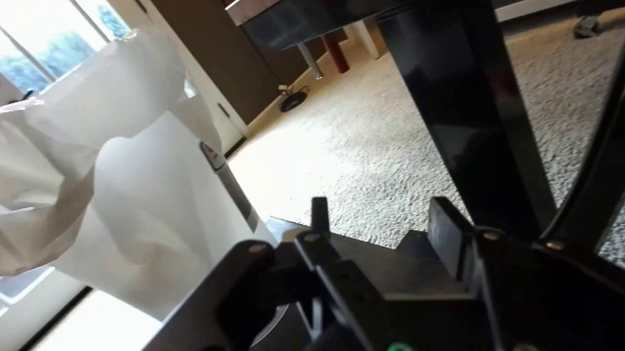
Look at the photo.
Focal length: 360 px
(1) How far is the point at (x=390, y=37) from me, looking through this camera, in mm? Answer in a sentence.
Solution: I'd say 388 mm.
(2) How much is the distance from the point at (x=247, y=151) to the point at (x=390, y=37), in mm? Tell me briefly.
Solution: approx 2215 mm
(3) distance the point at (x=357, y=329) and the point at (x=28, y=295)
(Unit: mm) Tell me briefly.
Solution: Estimated: 2995 mm.
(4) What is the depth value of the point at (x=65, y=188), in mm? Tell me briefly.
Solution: 276 mm or so.
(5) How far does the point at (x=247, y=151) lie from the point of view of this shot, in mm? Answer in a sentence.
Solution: It's 2531 mm away.
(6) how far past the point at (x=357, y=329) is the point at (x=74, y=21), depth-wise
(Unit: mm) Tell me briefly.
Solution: Roughly 2476 mm.
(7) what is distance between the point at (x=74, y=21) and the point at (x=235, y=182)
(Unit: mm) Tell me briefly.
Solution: Roughly 2902 mm in a straight line.
